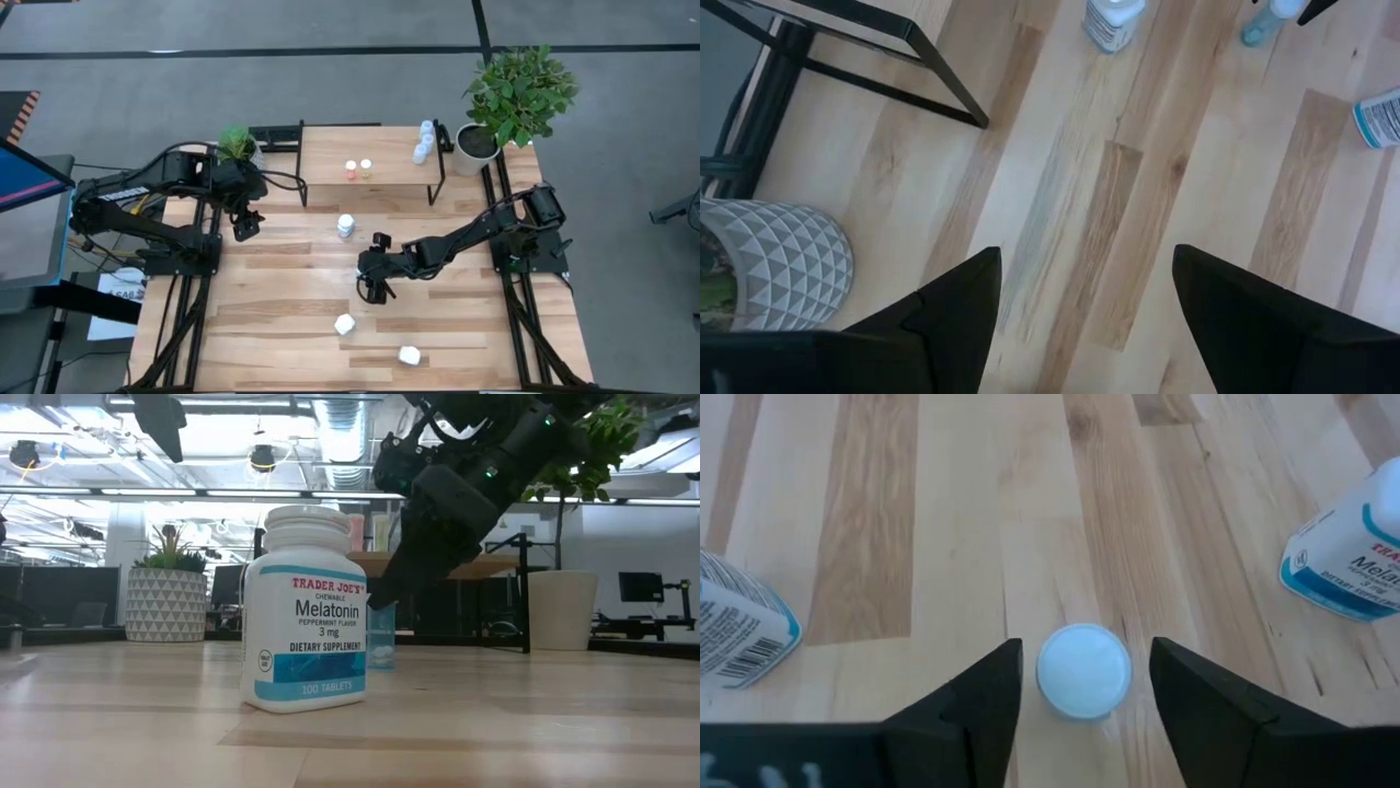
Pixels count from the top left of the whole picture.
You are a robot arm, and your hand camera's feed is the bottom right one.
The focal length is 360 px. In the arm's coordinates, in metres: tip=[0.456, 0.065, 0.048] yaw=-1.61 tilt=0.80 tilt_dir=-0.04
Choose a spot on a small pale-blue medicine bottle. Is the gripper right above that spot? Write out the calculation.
Small pale-blue medicine bottle: at (1083, 671)
Where the gripper would land: (1093, 656)
Error right in the picture ≈ -0.004 m
Error up in the picture ≈ -0.007 m
Picture right, in the arm's axes = (cos(yaw), sin(yaw)) = (cos(-1.61), sin(-1.61)) = (-0.039, -0.999)
Picture up, in the arm's axes = (-sin(yaw), cos(yaw)) = (0.999, -0.039)
Move = error right * picture right + error up * picture up = -0.004 * (-0.039, -0.999) + (-0.007) * (0.999, -0.039) = (-0.007, 0.004) m
Target = tip + move = (0.456, 0.065) + (-0.007, 0.004) = (0.449, 0.069) m
Length of the move = sqrt((-0.007)^2 + 0.004^2) = 0.008 m
Lined up (within 0.02 m)? 0.008 < 0.02, so yes
